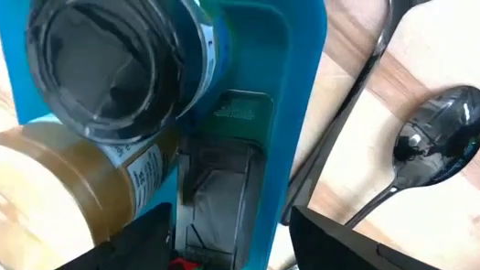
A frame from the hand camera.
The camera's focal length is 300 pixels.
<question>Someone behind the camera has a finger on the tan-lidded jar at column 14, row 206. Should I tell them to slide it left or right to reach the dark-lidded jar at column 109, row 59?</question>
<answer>right</answer>
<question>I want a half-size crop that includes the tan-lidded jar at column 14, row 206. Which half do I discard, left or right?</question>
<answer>right</answer>
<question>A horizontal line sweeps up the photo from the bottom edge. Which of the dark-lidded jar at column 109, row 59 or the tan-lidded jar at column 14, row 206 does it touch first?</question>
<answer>the tan-lidded jar</answer>
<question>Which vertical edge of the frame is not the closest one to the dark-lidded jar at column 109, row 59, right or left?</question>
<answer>right</answer>
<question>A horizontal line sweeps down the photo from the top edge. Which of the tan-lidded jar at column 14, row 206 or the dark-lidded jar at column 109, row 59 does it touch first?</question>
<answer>the dark-lidded jar</answer>
